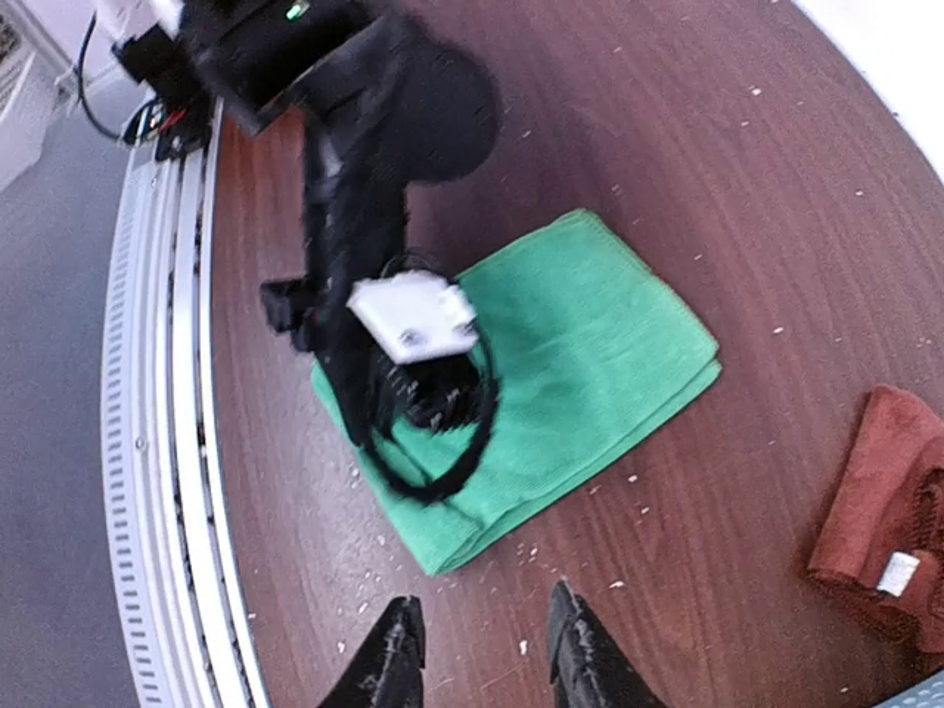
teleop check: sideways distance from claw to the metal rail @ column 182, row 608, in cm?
For the metal rail @ column 182, row 608: 22.0 cm to the left.
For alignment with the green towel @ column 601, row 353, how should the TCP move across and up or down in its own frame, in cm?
The sideways and vertical offset from the gripper's axis to the green towel @ column 601, row 353 is 7.4 cm to the right and 3.7 cm down.
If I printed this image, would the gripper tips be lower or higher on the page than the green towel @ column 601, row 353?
In the image, the gripper tips appear lower than the green towel @ column 601, row 353.
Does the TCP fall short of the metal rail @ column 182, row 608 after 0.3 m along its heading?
No
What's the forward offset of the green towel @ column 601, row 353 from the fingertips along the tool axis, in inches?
About 8.6 in along the axis.
